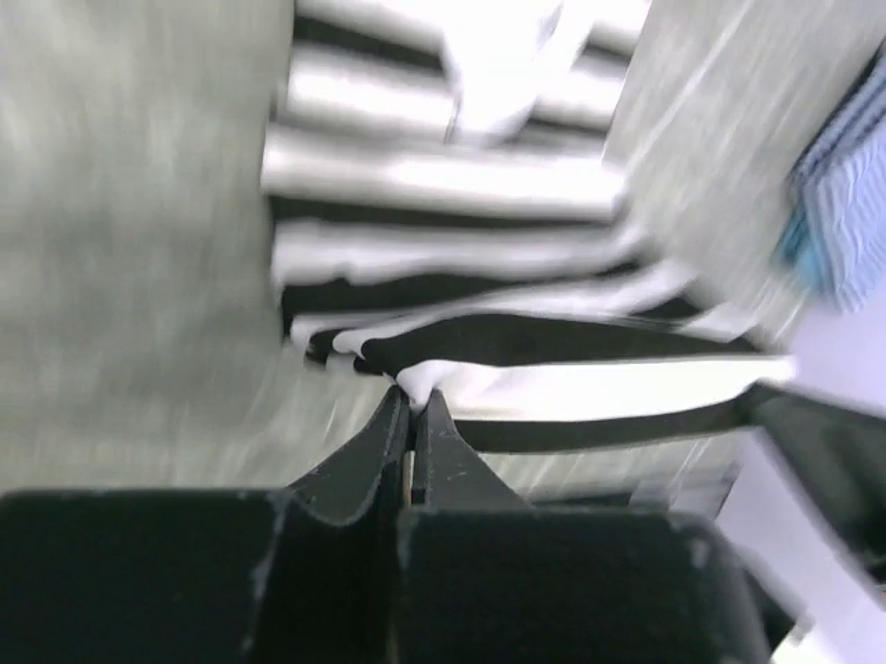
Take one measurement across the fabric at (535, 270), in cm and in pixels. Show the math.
Actual size ≈ 24.2 cm
Endpoints: (265, 155), (785, 377)
Size in the image = √((785 - 265)² + (377 - 155)²) = 565 px
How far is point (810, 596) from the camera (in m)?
0.635
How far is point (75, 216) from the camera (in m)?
0.177
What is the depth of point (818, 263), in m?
0.521
